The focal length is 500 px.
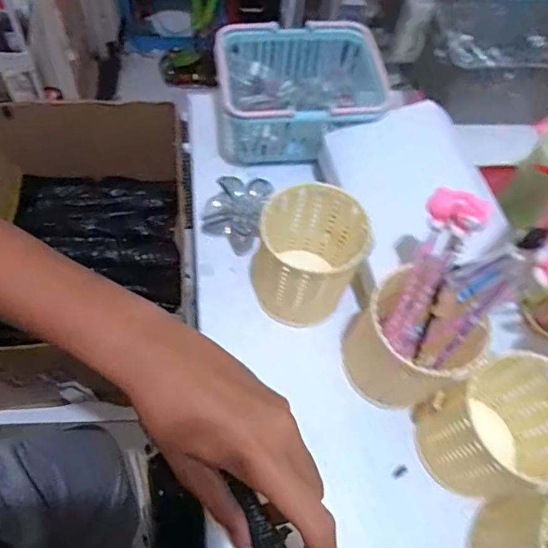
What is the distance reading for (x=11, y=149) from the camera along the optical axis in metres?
0.790

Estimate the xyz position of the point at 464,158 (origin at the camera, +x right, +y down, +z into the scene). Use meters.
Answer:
(0.180, -0.110, 0.494)

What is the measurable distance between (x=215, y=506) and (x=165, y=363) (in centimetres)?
9.9

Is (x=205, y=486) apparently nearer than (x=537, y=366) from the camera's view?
Yes

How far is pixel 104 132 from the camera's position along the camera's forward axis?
0.789 m

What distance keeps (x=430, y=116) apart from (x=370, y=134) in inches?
2.14

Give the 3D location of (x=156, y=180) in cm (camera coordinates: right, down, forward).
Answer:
(-21.0, -16.5, 87.9)

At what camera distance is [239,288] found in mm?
463

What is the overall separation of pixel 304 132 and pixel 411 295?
201 mm

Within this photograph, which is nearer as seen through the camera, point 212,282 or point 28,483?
point 212,282

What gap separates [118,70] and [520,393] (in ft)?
6.817

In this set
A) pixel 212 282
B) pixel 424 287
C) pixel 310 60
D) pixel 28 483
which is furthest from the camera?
pixel 28 483

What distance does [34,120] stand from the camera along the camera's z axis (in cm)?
75.1

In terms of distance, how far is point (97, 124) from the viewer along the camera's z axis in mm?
771

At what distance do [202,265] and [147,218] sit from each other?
0.401 meters

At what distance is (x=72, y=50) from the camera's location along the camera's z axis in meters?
1.321

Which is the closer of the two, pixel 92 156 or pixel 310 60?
pixel 310 60

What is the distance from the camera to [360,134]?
19.28 inches

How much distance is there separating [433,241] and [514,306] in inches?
6.65

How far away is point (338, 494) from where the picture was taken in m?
0.387

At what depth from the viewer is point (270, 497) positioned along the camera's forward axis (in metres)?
0.262

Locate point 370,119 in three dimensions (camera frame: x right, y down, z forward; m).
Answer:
(0.089, -0.146, 0.483)

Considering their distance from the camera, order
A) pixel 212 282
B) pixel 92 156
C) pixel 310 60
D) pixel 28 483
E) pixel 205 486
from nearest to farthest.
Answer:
pixel 205 486
pixel 212 282
pixel 310 60
pixel 28 483
pixel 92 156
